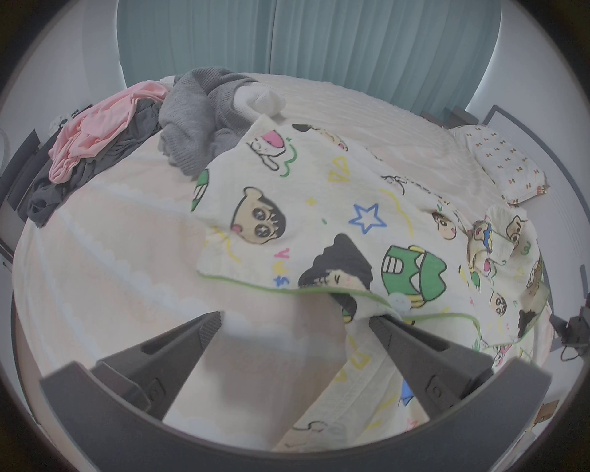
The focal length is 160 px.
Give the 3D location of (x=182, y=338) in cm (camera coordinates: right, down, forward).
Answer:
(-4.9, 4.5, 5.4)

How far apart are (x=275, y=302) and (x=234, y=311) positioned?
0.092 feet

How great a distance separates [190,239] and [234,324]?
0.254ft

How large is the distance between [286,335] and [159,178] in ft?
0.71

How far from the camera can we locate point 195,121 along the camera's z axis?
0.13 metres

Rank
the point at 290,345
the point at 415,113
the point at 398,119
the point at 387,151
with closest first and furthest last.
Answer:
the point at 290,345, the point at 387,151, the point at 398,119, the point at 415,113

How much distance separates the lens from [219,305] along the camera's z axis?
95mm

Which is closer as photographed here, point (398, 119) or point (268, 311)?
point (268, 311)

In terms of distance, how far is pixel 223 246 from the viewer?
0.376 ft

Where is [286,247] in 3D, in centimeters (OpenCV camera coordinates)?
(-0.5, 0.8, 10.8)

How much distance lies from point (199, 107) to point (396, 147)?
1.118 ft

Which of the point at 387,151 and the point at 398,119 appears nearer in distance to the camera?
the point at 387,151

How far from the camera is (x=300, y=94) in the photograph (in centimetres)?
41.2

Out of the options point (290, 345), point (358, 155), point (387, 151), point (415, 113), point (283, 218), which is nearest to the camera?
point (290, 345)

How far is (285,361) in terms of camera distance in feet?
0.27

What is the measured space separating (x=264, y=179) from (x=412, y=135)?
53.0 cm

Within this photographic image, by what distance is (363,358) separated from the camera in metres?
0.08

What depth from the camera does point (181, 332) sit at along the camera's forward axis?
0.06m

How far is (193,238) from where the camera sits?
0.392ft

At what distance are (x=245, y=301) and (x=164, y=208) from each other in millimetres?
124

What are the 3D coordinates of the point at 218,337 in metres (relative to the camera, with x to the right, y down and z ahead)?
(-0.048, 0.064, 0.084)

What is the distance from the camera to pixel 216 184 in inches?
4.07

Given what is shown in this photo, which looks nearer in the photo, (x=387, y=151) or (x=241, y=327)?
(x=241, y=327)
